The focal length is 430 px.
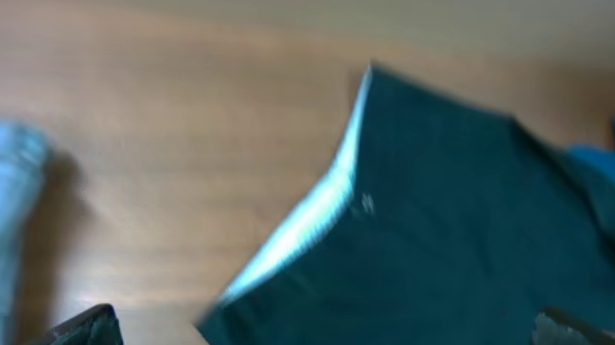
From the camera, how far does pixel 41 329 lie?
0.376m

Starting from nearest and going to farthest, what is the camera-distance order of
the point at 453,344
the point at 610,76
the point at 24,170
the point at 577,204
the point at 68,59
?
the point at 24,170 < the point at 453,344 < the point at 68,59 < the point at 577,204 < the point at 610,76

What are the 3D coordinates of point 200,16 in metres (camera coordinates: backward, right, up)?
(-0.568, -0.140, 0.206)

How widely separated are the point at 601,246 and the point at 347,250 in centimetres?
37.2

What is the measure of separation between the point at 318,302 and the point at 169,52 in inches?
14.85

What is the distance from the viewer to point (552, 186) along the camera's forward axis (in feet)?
1.985

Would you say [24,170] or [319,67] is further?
[319,67]

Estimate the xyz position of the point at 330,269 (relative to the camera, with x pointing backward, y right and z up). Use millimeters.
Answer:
(-461, 26, -106)

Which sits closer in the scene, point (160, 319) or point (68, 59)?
point (160, 319)

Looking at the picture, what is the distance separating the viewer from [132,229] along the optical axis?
0.440 metres

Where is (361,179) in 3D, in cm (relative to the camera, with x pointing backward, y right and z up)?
(-53.6, 7.0, -0.9)

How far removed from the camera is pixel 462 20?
60.8cm

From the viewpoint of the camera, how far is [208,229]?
0.458m

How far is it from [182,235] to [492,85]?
0.552 metres

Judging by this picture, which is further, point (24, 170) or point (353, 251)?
point (353, 251)

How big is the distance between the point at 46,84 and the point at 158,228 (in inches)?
8.98

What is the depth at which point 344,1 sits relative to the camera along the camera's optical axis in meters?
0.564

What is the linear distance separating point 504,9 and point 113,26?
540 mm

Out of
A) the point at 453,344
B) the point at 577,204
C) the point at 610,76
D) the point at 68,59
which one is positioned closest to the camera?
the point at 453,344

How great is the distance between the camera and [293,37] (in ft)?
2.027

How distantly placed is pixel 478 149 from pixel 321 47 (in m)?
0.277

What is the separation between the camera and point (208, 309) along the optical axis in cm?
41.5

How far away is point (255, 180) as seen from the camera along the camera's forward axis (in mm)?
502
